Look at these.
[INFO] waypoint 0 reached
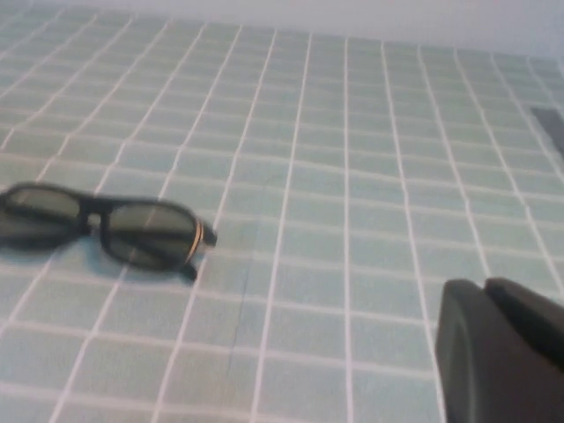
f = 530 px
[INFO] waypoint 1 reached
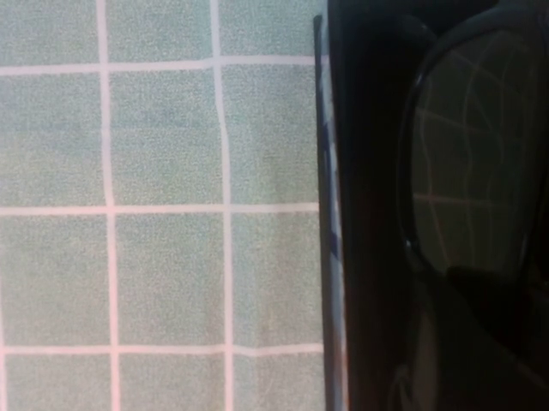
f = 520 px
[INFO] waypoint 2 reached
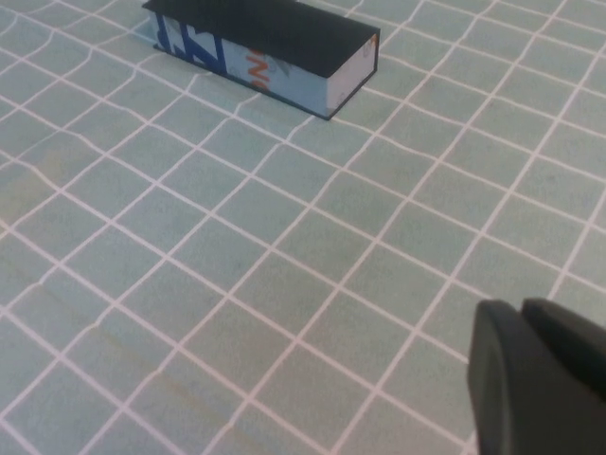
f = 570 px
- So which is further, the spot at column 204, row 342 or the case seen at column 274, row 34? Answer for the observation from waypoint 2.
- The case seen at column 274, row 34
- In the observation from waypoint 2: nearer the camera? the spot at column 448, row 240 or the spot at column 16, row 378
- The spot at column 16, row 378
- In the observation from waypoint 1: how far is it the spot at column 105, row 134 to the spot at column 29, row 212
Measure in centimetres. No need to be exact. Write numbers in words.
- Four centimetres
